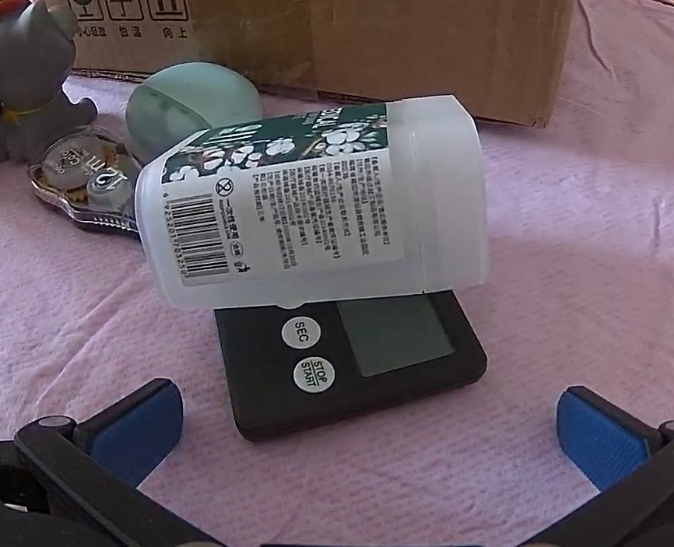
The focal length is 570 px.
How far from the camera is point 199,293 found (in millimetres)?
140

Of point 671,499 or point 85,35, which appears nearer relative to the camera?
point 671,499

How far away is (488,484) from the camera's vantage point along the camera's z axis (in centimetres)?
13.6

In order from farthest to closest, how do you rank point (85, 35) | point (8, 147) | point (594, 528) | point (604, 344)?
1. point (85, 35)
2. point (8, 147)
3. point (604, 344)
4. point (594, 528)

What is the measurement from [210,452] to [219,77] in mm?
144

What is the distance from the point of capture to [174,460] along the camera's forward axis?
142 millimetres

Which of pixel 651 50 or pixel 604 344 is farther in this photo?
pixel 651 50

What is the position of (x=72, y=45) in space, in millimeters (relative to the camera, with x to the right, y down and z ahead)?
(-104, -87, 197)

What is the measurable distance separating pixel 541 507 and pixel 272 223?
0.314 feet

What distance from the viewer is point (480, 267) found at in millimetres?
130

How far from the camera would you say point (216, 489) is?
5.40 inches

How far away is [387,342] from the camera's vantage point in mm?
154

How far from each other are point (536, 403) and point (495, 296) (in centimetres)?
3.7

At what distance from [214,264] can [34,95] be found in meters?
0.13

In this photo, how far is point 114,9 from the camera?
227 millimetres

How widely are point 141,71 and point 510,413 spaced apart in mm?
219

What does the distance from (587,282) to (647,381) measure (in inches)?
1.54

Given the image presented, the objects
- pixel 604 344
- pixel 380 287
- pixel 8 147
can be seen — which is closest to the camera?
pixel 380 287

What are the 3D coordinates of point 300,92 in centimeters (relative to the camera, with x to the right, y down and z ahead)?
(-1.6, -7.6, 23.6)

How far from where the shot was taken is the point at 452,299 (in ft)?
0.53

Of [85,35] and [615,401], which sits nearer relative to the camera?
[615,401]

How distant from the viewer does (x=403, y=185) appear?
0.404 ft

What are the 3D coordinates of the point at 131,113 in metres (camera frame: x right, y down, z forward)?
(-0.084, -0.064, 0.218)
